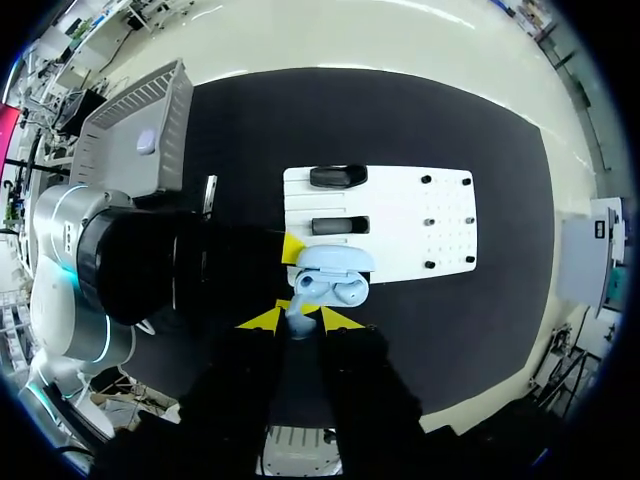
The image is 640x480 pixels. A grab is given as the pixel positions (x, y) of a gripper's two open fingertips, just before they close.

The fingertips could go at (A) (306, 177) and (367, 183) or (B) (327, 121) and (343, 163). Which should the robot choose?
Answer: A

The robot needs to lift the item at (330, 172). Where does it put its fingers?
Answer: [[336, 162], [337, 198]]

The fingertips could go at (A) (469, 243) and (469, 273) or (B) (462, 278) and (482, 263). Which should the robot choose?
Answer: A

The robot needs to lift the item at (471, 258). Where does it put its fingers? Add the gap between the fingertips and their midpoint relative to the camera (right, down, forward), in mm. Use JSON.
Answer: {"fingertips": [[468, 248], [470, 268]], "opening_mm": 33, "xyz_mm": [249, 39, 256]}

